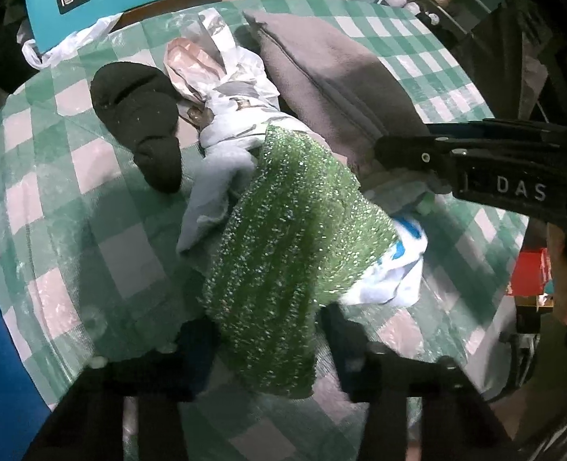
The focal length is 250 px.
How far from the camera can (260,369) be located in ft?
0.297

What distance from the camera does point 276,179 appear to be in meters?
0.092

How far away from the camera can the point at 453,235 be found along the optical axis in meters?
0.191

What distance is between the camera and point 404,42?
0.242m

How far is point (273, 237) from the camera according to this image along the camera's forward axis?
0.092 metres

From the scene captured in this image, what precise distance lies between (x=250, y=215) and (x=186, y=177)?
0.074 meters

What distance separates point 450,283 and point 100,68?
303 millimetres

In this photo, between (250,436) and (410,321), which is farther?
(410,321)

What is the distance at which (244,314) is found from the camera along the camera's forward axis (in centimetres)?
8.8

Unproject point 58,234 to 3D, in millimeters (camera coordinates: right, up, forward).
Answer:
(-130, -2, 100)

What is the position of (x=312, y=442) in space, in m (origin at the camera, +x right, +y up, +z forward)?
(0.021, -0.138, 0.117)

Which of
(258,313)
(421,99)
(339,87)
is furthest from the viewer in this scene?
(421,99)

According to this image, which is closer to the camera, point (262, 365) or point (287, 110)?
point (262, 365)

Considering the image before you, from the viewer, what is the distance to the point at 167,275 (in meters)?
0.124

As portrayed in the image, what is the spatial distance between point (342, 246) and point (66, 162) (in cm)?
17.1

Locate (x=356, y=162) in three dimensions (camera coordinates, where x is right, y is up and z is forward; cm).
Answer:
(4.4, 4.1, 14.0)

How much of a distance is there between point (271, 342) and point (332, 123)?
12.6 cm

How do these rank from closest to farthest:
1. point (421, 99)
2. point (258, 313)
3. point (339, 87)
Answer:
point (258, 313) < point (339, 87) < point (421, 99)

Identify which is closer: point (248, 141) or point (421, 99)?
point (248, 141)

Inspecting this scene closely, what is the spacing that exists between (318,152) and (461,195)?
6.1cm

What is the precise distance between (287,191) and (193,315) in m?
0.085

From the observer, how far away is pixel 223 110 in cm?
11.6

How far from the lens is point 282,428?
117 mm
